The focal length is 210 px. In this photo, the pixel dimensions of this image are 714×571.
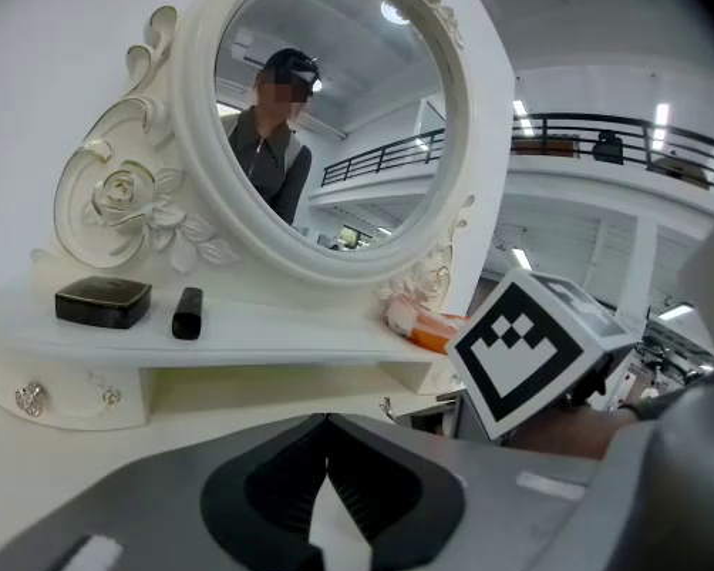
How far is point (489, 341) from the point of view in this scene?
10.5 cm

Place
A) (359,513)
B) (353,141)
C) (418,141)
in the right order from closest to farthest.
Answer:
(359,513)
(418,141)
(353,141)

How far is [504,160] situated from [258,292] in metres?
0.904

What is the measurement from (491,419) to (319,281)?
247mm

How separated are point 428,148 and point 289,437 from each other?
4.665m

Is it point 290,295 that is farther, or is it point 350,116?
point 350,116

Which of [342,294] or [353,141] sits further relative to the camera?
[353,141]

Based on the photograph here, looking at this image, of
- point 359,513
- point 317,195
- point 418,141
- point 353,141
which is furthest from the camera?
point 317,195

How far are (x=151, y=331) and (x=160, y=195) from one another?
14.8 cm

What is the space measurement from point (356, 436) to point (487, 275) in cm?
533.2

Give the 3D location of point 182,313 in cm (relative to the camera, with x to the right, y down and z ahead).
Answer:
(-12.0, 1.7, 11.9)

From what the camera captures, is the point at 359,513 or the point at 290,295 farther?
the point at 290,295

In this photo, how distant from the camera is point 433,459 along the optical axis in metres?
0.058

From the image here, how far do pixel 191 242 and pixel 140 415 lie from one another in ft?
0.590

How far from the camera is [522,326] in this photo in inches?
3.64

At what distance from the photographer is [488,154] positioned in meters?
0.546

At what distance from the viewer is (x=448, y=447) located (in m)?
0.064

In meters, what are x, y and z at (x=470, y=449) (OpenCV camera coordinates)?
(0.044, 0.058, 0.062)

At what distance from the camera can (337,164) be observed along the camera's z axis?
546.3 centimetres

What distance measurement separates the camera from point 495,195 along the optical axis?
667 millimetres

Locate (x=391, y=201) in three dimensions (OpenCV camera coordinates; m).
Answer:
(0.676, -1.600, 4.038)

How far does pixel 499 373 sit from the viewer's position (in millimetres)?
93

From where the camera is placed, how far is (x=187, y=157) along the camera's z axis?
163mm
